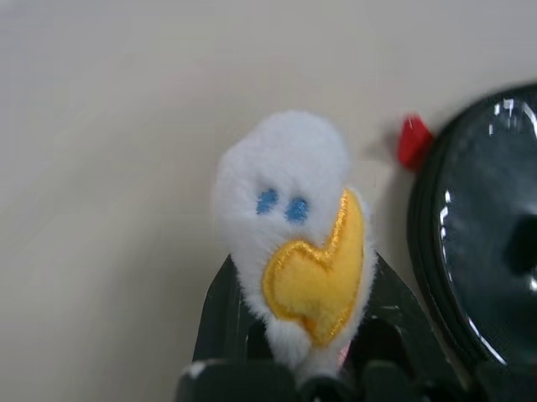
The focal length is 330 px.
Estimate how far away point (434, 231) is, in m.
0.13
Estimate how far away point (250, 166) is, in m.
0.07
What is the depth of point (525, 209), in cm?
13.7
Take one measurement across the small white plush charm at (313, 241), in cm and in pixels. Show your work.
Physical span ~ 3.0 cm
Endpoints: (236, 266), (368, 225)
Span in pixels = sqrt((368 - 236)**2 + (266 - 225)**2) = 138 px
